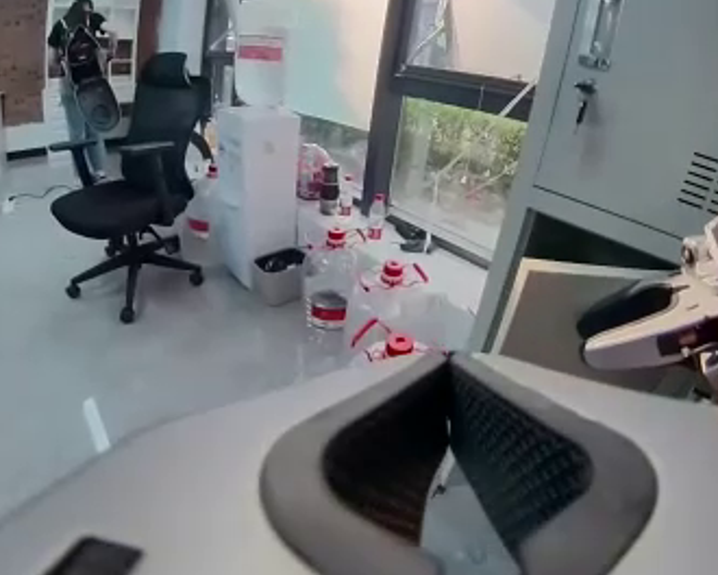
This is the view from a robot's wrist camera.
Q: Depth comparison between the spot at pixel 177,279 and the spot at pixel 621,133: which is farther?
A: the spot at pixel 177,279
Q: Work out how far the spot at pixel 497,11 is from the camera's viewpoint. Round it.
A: 0.9 m
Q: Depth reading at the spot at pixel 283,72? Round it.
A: 1.2 m
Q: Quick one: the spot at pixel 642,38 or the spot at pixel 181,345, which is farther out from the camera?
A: the spot at pixel 181,345
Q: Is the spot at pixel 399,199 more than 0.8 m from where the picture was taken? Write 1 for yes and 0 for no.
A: 1
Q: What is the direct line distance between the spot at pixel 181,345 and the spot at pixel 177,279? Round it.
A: 0.5 m
